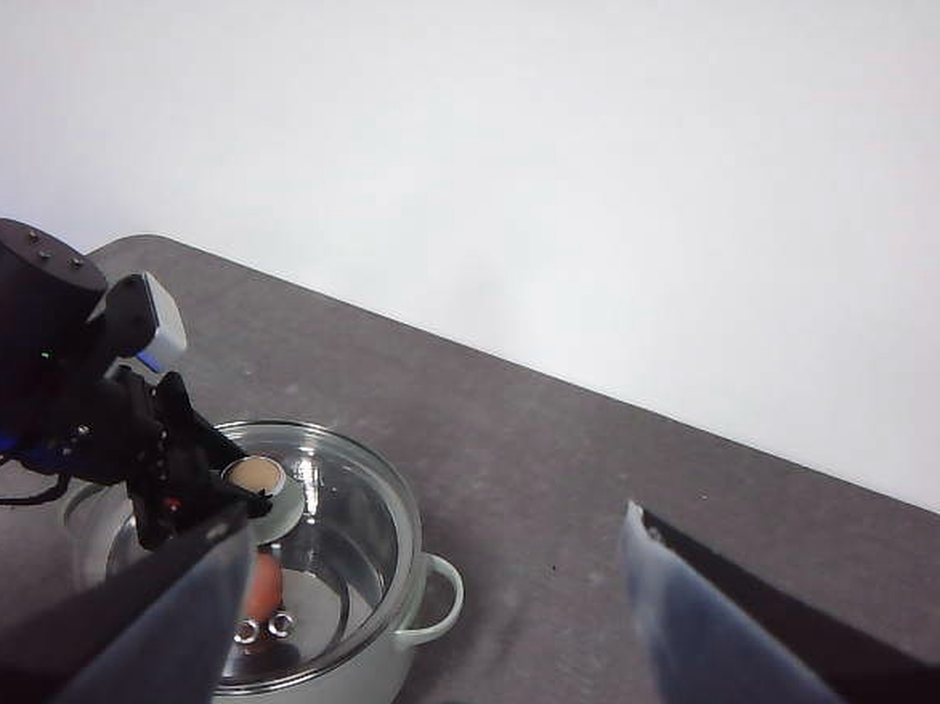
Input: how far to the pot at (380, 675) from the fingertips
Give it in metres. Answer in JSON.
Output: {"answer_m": 0.406}
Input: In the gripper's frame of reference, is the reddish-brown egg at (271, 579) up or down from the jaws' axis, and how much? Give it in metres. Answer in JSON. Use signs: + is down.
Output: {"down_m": 0.251}
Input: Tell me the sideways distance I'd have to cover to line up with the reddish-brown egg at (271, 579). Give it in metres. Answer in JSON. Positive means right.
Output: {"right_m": -0.120}
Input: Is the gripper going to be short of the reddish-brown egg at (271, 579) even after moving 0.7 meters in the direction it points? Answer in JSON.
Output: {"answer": false}
